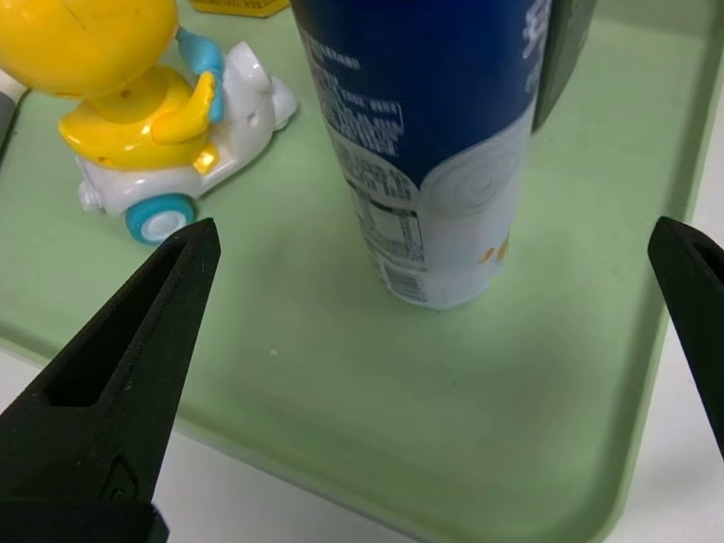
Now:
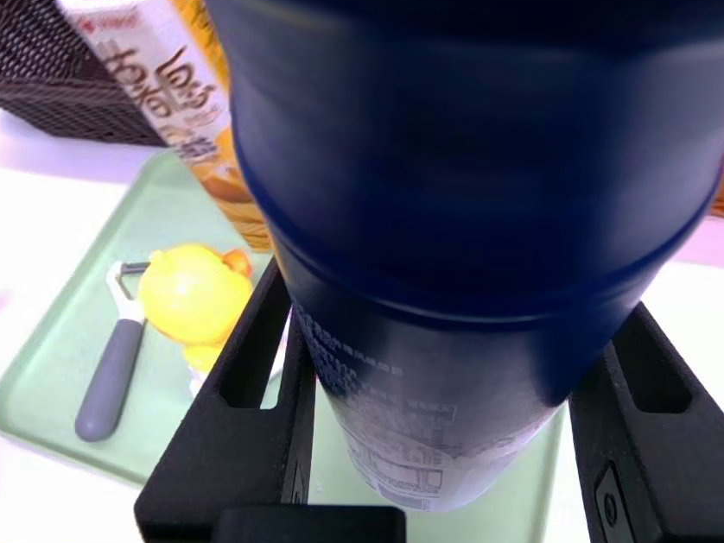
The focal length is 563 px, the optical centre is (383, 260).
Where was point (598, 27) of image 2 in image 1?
moved
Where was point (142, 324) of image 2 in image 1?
[16, 99]
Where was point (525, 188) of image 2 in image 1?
moved
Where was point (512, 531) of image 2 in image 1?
[579, 443]
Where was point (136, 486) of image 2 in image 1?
out of view
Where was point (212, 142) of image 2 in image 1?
out of view
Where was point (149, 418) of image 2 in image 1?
[18, 238]
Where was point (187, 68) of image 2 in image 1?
out of view
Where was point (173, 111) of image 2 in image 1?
out of view
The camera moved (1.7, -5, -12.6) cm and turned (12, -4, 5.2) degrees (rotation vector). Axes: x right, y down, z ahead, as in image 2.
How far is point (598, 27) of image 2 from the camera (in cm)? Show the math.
Match in image 1: it moved, so can't triangulate
Estimated depth ≈ 3.7 cm
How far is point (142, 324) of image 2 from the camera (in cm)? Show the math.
Match in image 1: (16, 99)
Lens distortion: small
Without the rotation = (16, 99) rotated by (-12, 4, -5.2) degrees = (73, 254)
Disparity in y = 254 − 324 = -70 px
Pixels from centre = 254 − 260 = -6 px
Depth = (focal length × move down − pixels from centre × move ahead) ÷ disparity = (563 × (-5) − (-6) × (-12.6)) ÷ (-70) = (-2815 − 75.6) ÷ (-70) = -2890.6 ÷ (-70) = 41.3 cm
